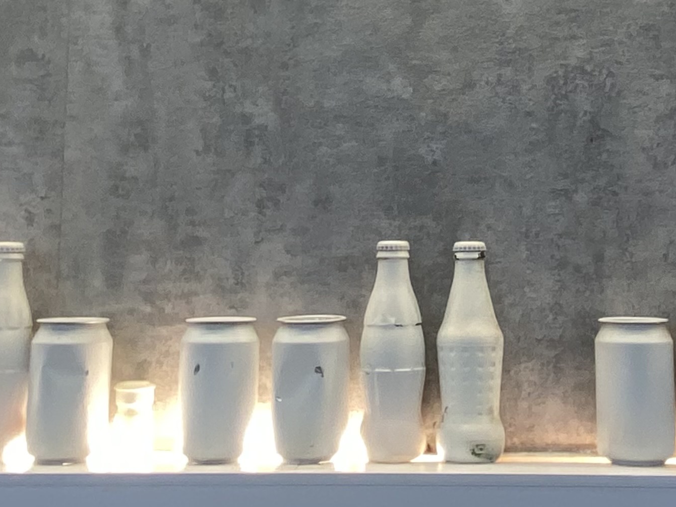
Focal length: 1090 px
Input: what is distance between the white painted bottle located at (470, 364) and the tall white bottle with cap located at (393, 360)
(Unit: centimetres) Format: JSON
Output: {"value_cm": 6.4}
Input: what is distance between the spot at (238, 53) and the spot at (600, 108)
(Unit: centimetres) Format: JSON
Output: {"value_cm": 34.6}
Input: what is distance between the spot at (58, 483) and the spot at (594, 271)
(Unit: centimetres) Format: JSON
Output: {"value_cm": 48.8}
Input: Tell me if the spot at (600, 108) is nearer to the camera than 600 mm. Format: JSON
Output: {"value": false}
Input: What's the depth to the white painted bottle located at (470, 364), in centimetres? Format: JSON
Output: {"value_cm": 91.4}
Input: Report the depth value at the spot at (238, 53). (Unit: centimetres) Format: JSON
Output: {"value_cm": 103.5}
